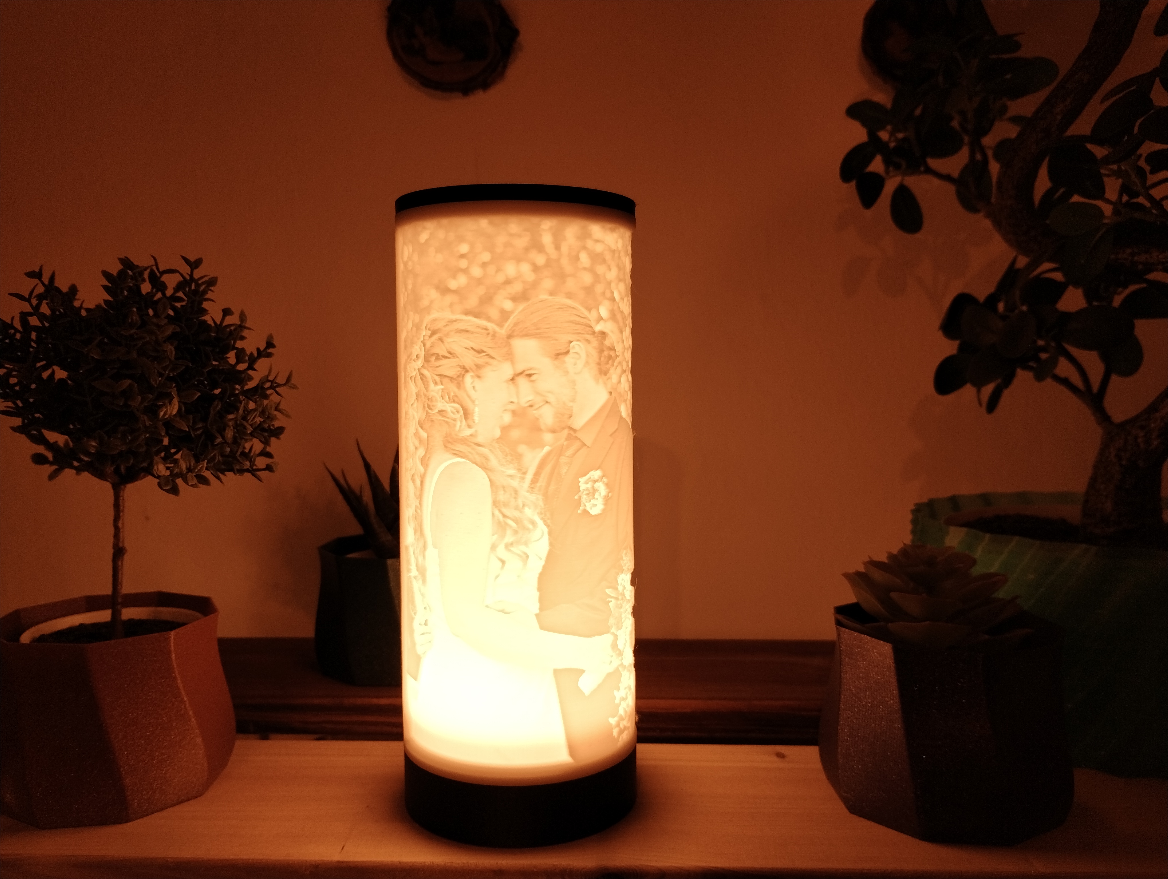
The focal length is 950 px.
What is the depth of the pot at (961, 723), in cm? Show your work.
Edge pixels: (819, 734), (1066, 732)
True span ≈ 9.3 cm
Apparent span = √((1066 − 819)² + (734 − 732)²) = 247 px
Distance = focal length × true span / apparent span = 950 × 9.3 / 247 = 35.8 cm
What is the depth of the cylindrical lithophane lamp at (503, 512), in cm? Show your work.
Edge pixels: (515, 183), (519, 845)
True span ≈ 24.5 cm
Apparent span = √((519 − 515)² + (845 − 183)²) = 662 px
Distance = focal length × true span / apparent span = 950 × 24.5 / 662 = 35.2 cm
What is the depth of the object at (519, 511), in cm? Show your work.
Edge pixels: (515, 182), (519, 844)
True span ≈ 24.5 cm
Apparent span = √((519 − 515)² + (844 − 182)²) = 662 px
Distance = focal length × true span / apparent span = 950 × 24.5 / 662 = 35.2 cm
